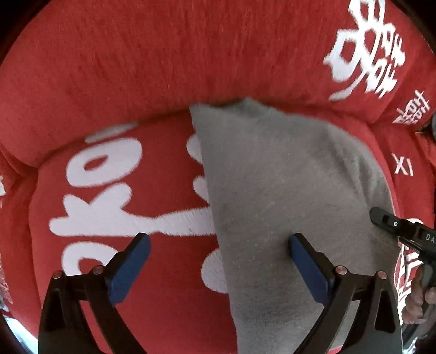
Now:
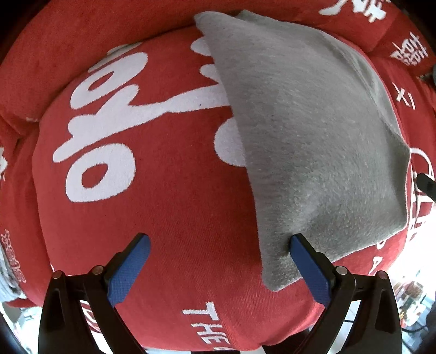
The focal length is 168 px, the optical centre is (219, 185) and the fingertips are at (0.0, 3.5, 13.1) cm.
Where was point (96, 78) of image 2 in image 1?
[91, 156]
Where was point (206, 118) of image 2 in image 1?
[195, 245]
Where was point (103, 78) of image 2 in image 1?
[98, 160]
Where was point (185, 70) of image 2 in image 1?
[178, 180]
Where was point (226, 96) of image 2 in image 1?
[213, 223]
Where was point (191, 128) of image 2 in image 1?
[180, 254]
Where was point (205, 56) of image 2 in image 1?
[199, 164]
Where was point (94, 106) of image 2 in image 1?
[88, 192]
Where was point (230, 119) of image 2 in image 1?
[217, 249]
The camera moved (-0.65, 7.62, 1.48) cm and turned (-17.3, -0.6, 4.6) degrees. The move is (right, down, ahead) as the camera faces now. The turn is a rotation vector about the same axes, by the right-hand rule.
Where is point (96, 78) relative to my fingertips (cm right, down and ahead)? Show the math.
In image 1: (91, 156)
Lens distortion: too large to triangulate
Depth ≈ 16.0 cm
Right of the camera ≈ -18.3 cm
Down from the camera ≈ -15.9 cm
From the fingertips = (right, down, depth) - fingertips = (-18.3, -15.9, 16.0) - (0.0, 3.5, 13.1) = (-18.3, -19.4, 2.9) cm
Between the fingers? no
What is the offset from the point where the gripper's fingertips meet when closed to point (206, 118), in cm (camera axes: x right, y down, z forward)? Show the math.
In image 1: (195, 245)
Lens distortion: too large to triangulate
Depth ≈ 15.3 cm
Right of the camera ≈ -1.3 cm
Down from the camera ≈ -6.5 cm
From the fingertips = (right, down, depth) - fingertips = (-1.3, -6.5, 15.3) - (0.0, 3.5, 13.1) = (-1.3, -10.0, 2.2) cm
Between the fingers? no
